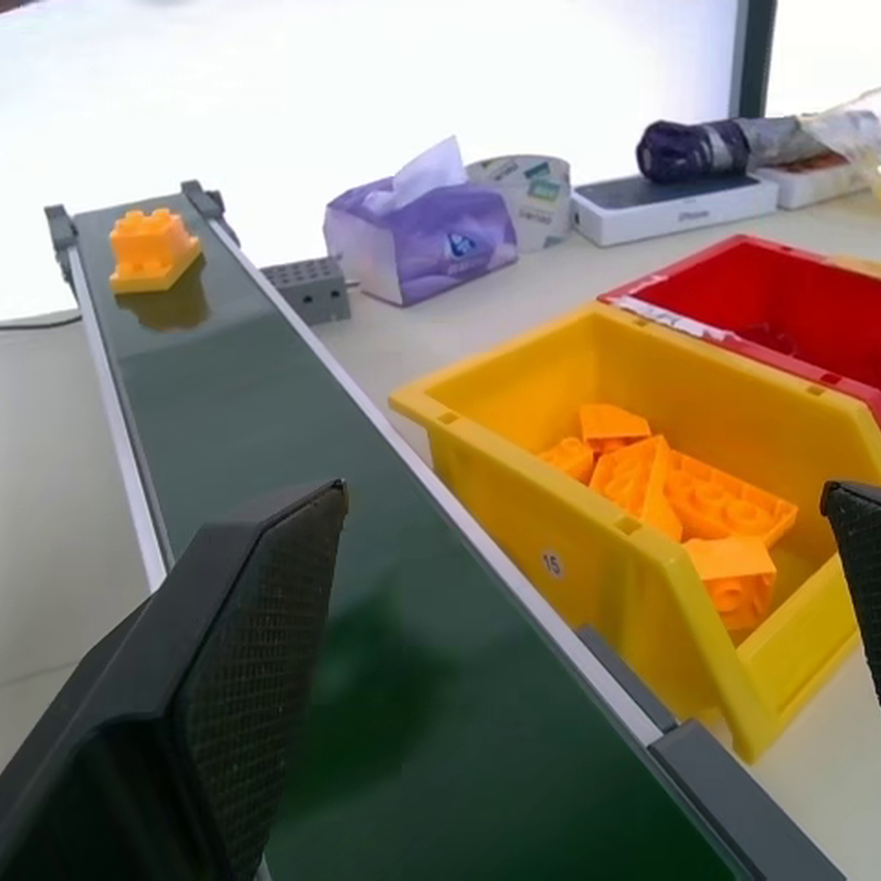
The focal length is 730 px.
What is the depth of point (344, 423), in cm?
28.2
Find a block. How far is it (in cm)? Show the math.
Pixel: (153, 248)
Endpoints: (112, 254), (200, 248)
Size in the image = sqrt((200 - 112)**2 + (254 - 248)**2) = 88 px
Actual size ~ 5.1 cm
Depth = focal length * actual size / size in the image = 730 * 5.1 / 88 = 42.3 cm
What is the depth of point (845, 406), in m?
0.265
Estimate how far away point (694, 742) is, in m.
0.158
